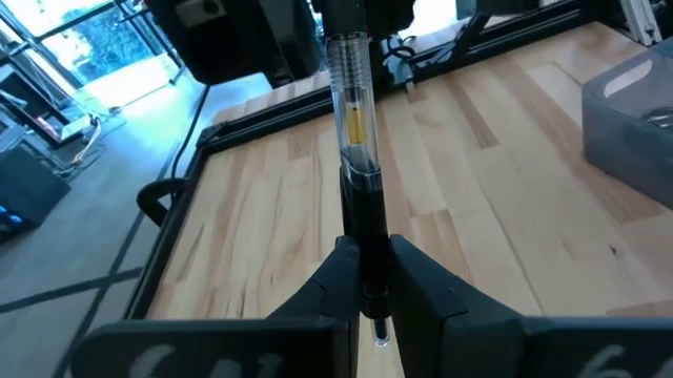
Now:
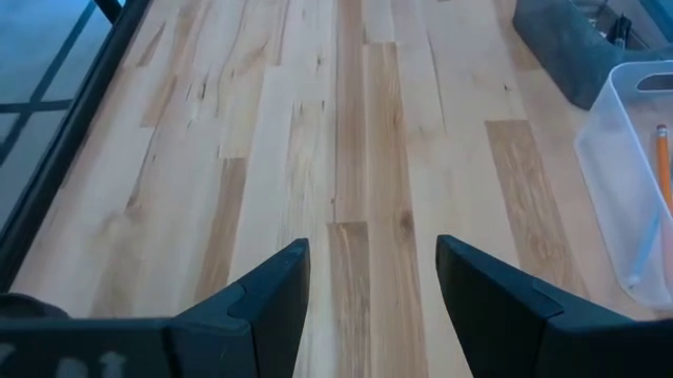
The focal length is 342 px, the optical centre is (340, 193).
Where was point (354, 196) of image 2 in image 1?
out of view
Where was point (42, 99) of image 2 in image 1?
[118, 271]
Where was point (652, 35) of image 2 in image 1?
out of view
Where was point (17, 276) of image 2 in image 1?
out of view
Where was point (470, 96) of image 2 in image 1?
[569, 271]
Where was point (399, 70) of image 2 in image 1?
[462, 247]
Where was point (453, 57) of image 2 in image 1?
[525, 216]
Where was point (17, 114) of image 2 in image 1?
[97, 289]
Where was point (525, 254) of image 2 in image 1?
out of view
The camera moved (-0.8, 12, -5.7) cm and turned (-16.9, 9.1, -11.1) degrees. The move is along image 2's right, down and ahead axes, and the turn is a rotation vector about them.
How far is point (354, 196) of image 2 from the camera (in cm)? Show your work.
Same point in image 1: out of view, so can't triangulate
Estimated depth ≈ 34.4 cm
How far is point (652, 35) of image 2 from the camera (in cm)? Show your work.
Same point in image 1: out of view, so can't triangulate
Estimated depth ≈ 39.6 cm
